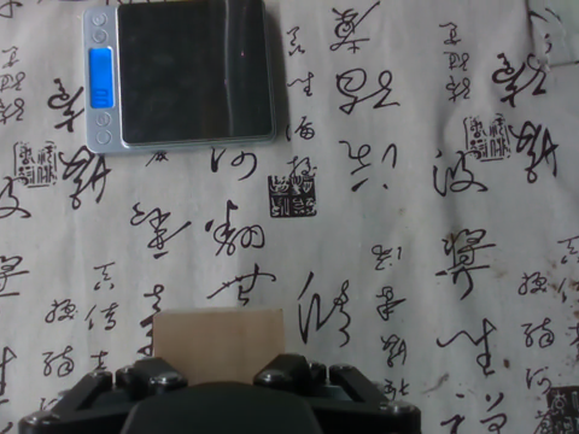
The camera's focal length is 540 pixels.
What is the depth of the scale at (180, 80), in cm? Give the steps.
Actual size ≈ 12.1 cm
Edges: (86, 81), (269, 68)
Size in pixels = √((269 − 86)² + (81 − 68)²) = 183 px
Distance from the camera = focal length × actual size ÷ size in pixels = 540 × 12.1 ÷ 183 = 35.7 cm
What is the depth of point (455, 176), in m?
0.36
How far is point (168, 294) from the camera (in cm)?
34.5
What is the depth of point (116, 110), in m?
0.35
